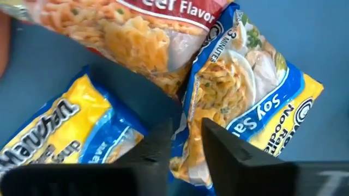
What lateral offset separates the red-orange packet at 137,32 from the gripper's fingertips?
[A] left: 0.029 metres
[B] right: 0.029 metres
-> [A] left: 0.029 metres
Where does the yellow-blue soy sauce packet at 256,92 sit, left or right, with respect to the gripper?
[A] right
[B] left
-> [A] right
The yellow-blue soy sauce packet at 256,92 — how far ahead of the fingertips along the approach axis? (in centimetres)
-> 1.2 centimetres
